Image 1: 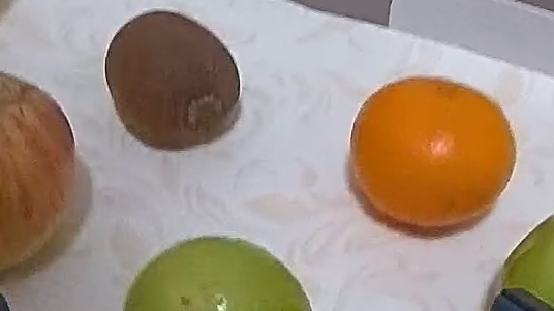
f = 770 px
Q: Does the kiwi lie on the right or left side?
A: Left.
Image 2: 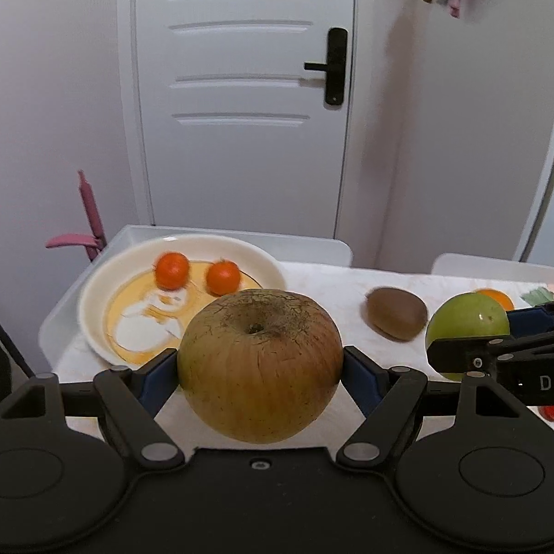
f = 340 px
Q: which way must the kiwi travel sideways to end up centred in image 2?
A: Left.
